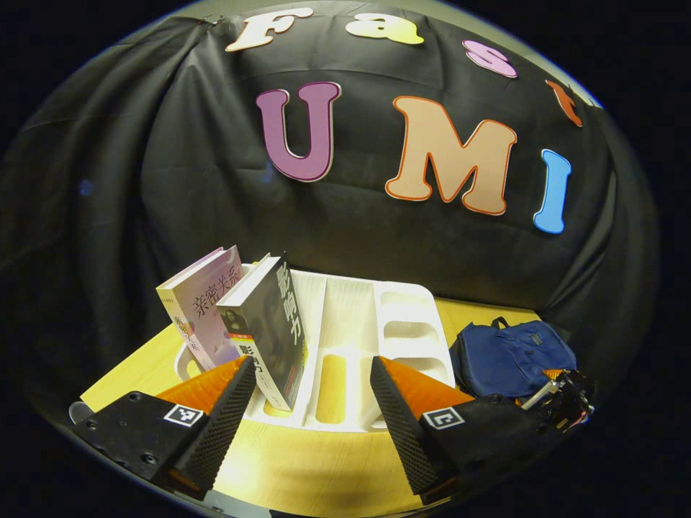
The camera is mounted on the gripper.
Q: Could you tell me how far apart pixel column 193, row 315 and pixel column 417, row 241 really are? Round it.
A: About 55 cm.
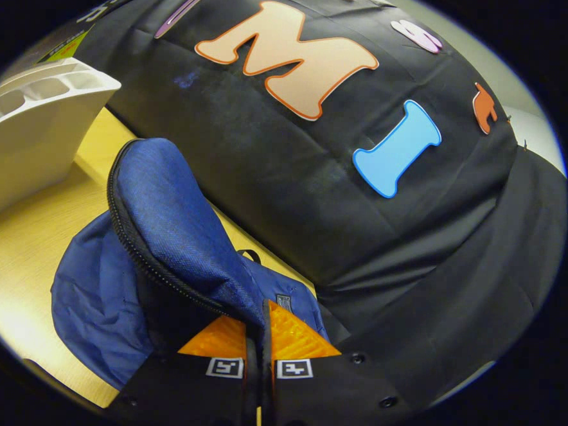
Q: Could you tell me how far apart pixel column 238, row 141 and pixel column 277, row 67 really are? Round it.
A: About 23 cm.
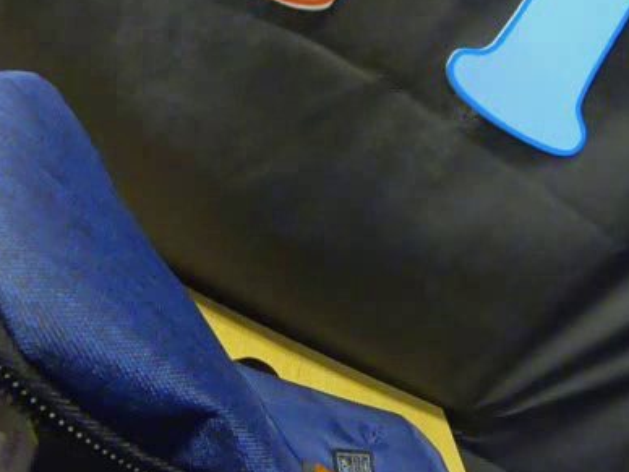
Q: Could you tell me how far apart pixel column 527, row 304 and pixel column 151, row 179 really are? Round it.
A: About 44 cm.
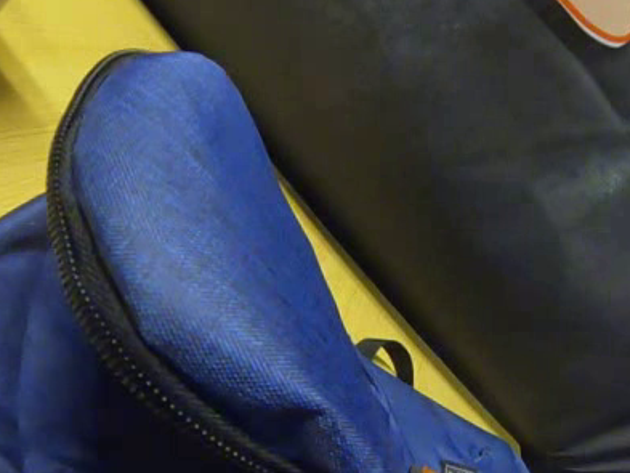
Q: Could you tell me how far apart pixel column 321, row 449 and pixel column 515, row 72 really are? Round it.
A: About 43 cm.
